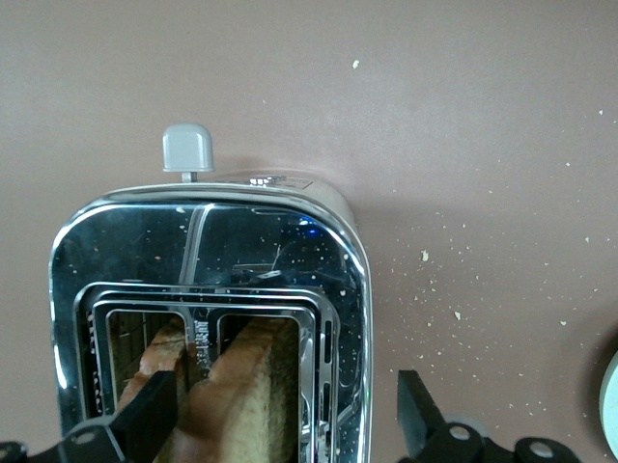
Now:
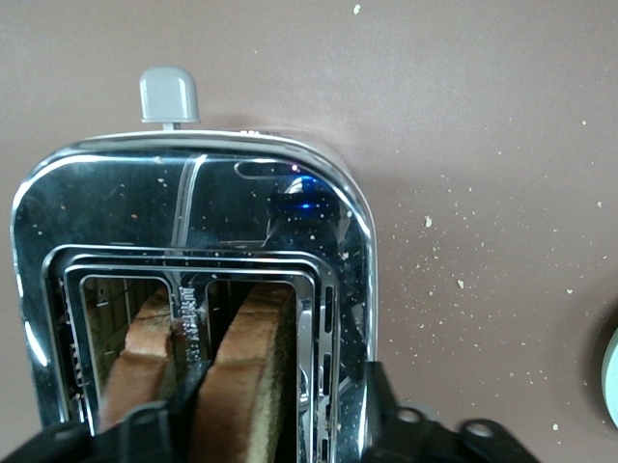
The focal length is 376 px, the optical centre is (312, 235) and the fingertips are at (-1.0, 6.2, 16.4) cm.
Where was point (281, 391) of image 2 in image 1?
[285, 415]
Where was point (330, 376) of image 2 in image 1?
[330, 404]
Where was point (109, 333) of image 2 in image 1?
[127, 361]
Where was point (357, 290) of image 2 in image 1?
[353, 324]
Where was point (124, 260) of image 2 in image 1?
[146, 296]
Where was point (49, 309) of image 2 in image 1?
[78, 339]
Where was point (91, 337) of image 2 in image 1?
[113, 366]
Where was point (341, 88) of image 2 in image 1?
[341, 133]
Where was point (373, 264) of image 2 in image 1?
[368, 300]
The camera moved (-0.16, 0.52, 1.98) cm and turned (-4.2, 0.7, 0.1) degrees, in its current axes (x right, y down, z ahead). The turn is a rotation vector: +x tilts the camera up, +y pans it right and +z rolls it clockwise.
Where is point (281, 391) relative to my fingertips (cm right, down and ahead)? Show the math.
Match in image 1: (285, 415)
Lens distortion: small
With the camera's turn undone = (285, 415) rotated by (4.2, -0.7, -0.1) degrees = (282, 382)
Parallax in y = 382 - 391 = -9 px, too small to triangulate
Estimated depth ≈ 16.2 cm
Right of the camera = (x - centre x) * depth / focal length = (281 - 312) * 16.2 / 376 = -1.3 cm
Down from the camera = (y - centre y) * depth / focal length = (391 - 235) * 16.2 / 376 = 6.7 cm
Offset = (right, down, depth) - fingertips = (-1.3, 6.7, 16.2) - (-1.0, 6.2, 16.4) = (-0.3, 0.5, -0.2) cm
Is that point where the fingertips would close? yes
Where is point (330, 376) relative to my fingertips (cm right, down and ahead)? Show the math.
Match in image 1: (330, 404)
Lens distortion: small
With the camera's turn undone = (330, 404) rotated by (4.2, -0.7, -0.1) degrees = (325, 372)
Parallax in x = 325 - 330 = -5 px, too small to triangulate
Estimated depth ≈ 15.7 cm
Right of the camera = (x - centre x) * depth / focal length = (330 - 312) * 15.7 / 376 = 0.8 cm
Down from the camera = (y - centre y) * depth / focal length = (376 - 235) * 15.7 / 376 = 5.9 cm
Offset = (right, down, depth) - fingertips = (0.8, 5.9, 15.7) - (-1.0, 6.2, 16.4) = (1.8, -0.3, -0.7) cm
Is that point where the fingertips would close? yes
